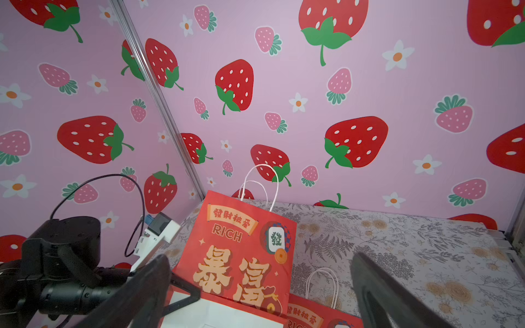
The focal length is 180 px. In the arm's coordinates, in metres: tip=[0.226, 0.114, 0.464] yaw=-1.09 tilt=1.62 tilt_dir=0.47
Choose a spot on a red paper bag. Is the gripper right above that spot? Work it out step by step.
Red paper bag: at (238, 255)
Where the gripper would land: below the image
Gap right in the image ≈ -0.093 m
Gap up in the image ≈ 0.176 m
Image right, in the arm's axes = (cos(yaw), sin(yaw)) = (cos(-1.09), sin(-1.09)) = (0.462, -0.887)
Image up, in the arm's axes = (-sin(yaw), cos(yaw)) = (0.887, 0.462)
Move = gap right * image right + gap up * image up = -0.093 * (0.462, -0.887) + 0.176 * (0.887, 0.462) = (0.113, 0.164) m
New position = tip + move = (0.226, 0.114) + (0.113, 0.164) = (0.339, 0.278) m
Distance to move = sqrt(0.113^2 + 0.164^2) = 0.199 m
Lined up (within 0.02 m)? 0.199 >= 0.02, so no
